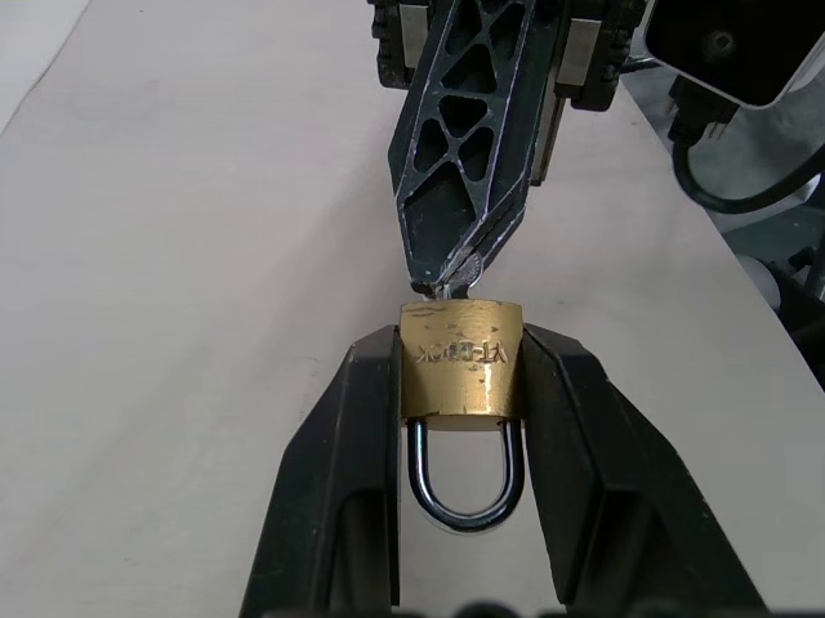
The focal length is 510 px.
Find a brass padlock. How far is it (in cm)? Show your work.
Position in the image: (459, 344)
Edge pixels: (461, 300), (461, 531)
Apparent size = 531 − 300 = 231 px
Physical size ≈ 3.9 cm
Depth = focal length × physical size ÷ apparent size = 510 × 3.9 ÷ 231 = 8.6 cm
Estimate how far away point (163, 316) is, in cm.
21.3
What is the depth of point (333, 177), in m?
0.27
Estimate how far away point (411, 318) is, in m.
0.09
